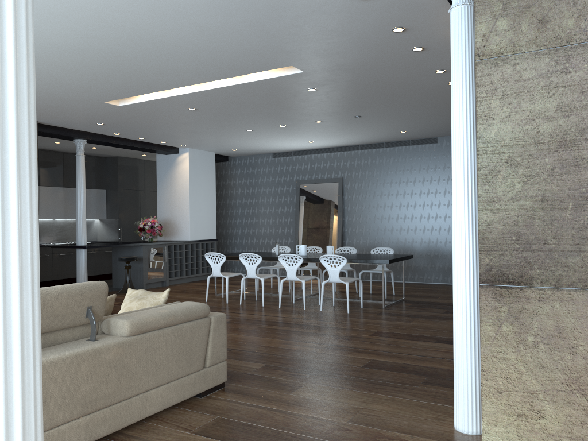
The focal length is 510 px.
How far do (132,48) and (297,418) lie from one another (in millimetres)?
3698

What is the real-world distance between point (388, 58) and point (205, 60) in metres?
1.90

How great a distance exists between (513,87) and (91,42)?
12.9ft

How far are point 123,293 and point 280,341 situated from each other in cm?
519

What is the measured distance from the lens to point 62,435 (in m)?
2.76

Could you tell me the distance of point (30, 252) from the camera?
0.60 m

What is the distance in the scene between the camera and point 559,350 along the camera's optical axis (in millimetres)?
2121

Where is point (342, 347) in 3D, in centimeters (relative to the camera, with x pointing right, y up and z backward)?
(50, -131, -524)

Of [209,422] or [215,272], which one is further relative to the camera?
[215,272]

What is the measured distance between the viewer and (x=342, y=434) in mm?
3098

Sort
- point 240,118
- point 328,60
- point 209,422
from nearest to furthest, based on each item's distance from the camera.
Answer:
point 209,422, point 328,60, point 240,118

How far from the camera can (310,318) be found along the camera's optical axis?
270 inches

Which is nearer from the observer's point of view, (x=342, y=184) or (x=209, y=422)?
(x=209, y=422)

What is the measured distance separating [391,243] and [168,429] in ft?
27.0

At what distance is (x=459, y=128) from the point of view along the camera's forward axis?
3.11 metres

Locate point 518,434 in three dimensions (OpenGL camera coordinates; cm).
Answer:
(97, -93, -220)

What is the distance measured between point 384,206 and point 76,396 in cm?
881

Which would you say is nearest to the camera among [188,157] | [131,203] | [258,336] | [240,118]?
[258,336]

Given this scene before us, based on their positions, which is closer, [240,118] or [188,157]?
[240,118]

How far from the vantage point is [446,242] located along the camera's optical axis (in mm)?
10311

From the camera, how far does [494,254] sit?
2247 millimetres

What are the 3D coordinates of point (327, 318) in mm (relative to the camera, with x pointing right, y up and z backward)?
(452, -1317, -6848)

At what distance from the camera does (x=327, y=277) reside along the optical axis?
1140cm
